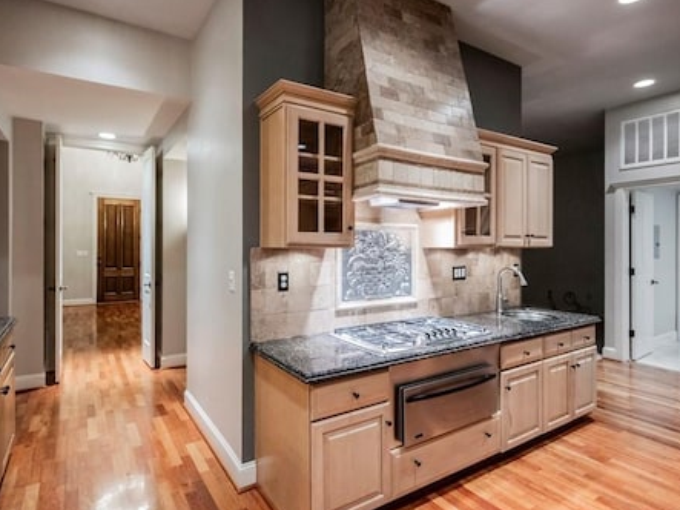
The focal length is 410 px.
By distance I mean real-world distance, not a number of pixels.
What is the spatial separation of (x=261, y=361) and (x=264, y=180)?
3.42ft

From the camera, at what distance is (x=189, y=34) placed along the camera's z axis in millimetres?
3076

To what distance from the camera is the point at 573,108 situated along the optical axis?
5.12m

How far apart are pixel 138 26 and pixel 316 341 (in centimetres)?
271

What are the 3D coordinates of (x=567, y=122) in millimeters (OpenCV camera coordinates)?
(3045, -1805, 5698)

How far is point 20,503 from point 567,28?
4795 mm

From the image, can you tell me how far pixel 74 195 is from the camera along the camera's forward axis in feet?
28.4

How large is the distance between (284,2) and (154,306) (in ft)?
11.4

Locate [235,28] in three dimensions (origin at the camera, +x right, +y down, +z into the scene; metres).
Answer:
(-0.65, -1.39, 2.40)

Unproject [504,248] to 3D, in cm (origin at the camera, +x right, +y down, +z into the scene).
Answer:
(146, -7, 377)

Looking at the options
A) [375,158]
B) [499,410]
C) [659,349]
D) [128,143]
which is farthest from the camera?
[659,349]

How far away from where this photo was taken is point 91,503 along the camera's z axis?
2.16m

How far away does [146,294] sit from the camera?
4.67 meters

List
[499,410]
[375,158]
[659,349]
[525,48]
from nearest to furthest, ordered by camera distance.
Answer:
[375,158] < [499,410] < [525,48] < [659,349]

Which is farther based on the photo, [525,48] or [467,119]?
[525,48]

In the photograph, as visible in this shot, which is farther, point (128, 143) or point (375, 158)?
point (128, 143)

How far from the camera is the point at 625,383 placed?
4451 millimetres

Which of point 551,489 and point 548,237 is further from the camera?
point 548,237

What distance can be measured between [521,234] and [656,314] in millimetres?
3936

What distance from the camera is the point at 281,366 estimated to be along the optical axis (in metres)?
2.02

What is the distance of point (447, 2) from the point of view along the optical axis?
9.31ft

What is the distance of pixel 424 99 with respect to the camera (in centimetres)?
254

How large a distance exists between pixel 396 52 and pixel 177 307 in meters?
3.55
